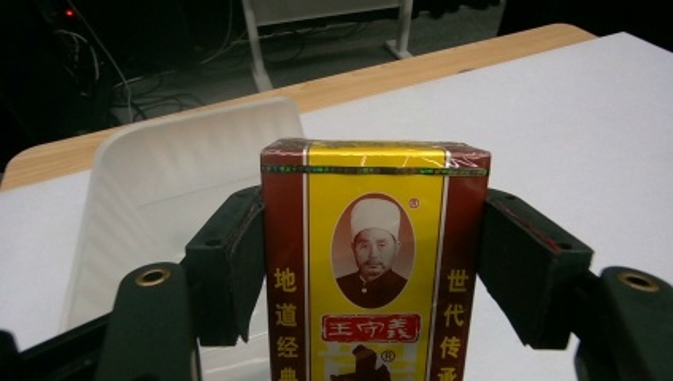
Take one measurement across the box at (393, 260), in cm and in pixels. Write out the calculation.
True span ≈ 5.5 cm
Edges: (267, 260), (475, 260)
Span in the image = 475 − 267 = 208 px
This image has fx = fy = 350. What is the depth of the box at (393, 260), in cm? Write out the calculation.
Depth = focal length × true span ÷ span in the image = 350 × 5.5 ÷ 208 = 9.3 cm
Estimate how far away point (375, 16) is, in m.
1.894
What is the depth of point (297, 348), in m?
0.095
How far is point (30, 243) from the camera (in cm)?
26.6
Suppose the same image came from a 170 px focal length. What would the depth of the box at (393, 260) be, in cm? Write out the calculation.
Depth = focal length × true span ÷ span in the image = 170 × 5.5 ÷ 208 = 4.5 cm
